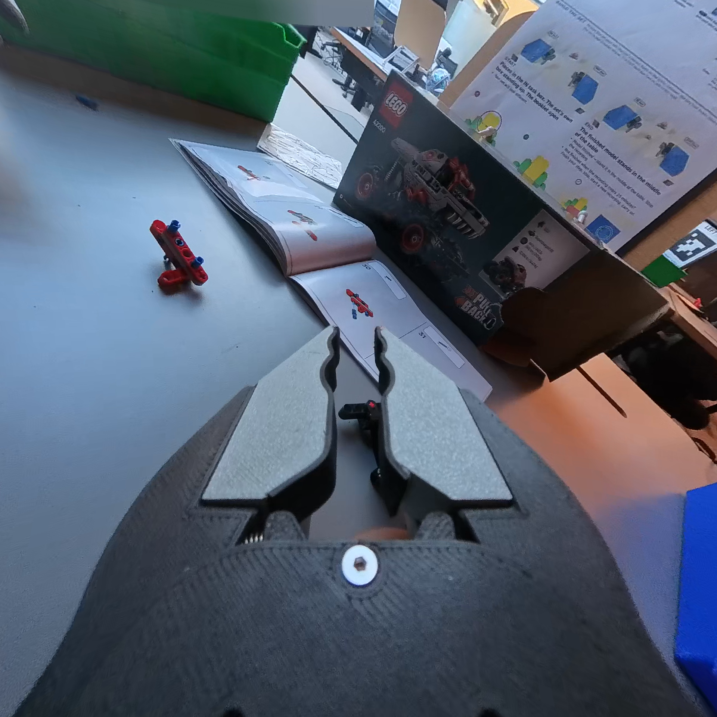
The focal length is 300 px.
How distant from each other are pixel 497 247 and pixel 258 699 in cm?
33.7

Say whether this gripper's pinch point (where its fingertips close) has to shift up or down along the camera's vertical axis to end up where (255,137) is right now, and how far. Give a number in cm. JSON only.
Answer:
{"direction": "up", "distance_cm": 27.1}

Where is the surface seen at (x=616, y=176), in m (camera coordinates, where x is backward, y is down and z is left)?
(-0.358, -0.217, -0.307)

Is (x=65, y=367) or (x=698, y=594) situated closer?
(x=65, y=367)

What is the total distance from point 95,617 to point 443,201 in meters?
0.356

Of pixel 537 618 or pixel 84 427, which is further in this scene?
pixel 84 427

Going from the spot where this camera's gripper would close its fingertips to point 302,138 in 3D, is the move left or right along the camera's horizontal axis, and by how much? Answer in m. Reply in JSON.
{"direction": "left", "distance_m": 0.086}

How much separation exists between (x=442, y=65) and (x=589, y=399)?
289.0cm

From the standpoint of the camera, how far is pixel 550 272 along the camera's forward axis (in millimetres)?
280

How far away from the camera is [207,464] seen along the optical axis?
7.1 centimetres

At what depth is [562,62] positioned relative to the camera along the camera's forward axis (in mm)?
365

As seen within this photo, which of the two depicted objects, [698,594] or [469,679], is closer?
[469,679]

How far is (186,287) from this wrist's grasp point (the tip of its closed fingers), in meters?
0.132

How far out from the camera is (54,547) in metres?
0.111

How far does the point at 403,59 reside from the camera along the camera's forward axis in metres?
1.779

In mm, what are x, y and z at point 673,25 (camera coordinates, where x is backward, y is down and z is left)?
(-347, -384, -363)

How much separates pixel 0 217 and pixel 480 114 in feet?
1.604

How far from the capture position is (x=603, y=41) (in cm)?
35.6

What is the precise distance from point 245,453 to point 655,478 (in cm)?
52.0

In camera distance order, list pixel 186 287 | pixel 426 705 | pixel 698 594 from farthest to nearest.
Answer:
pixel 698 594
pixel 186 287
pixel 426 705

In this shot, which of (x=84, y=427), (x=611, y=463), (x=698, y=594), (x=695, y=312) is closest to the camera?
(x=84, y=427)

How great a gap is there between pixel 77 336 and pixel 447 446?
0.617ft

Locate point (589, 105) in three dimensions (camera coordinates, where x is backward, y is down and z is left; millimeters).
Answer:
(-361, -304, -277)

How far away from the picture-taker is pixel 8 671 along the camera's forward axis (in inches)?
3.63

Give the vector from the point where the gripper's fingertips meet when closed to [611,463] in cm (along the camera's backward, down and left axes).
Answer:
(-19.2, 13.4, -29.0)

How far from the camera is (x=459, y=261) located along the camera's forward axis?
32.4cm

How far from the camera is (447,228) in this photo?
31.8 cm
